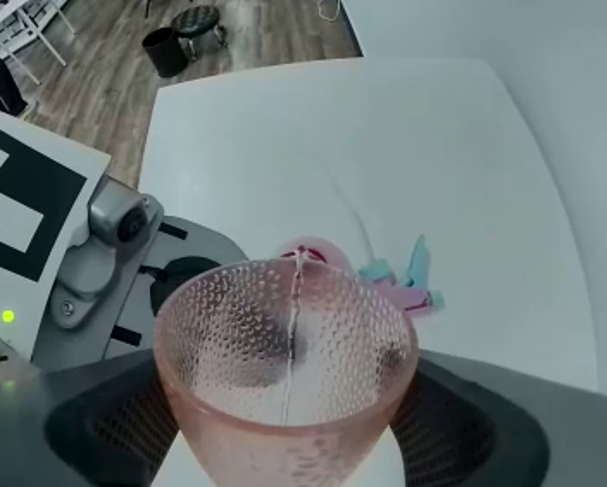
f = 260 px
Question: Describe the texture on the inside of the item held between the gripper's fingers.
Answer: Raised, droplet-like bumps

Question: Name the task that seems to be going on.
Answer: Picking up or moving a cup

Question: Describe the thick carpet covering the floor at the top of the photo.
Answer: The floor isn't carpeted; it has a wood-plank look.

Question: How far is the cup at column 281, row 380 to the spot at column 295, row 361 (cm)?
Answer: Roughly 1.1 cm.

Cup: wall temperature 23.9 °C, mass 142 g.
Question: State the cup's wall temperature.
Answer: 23.9 °C

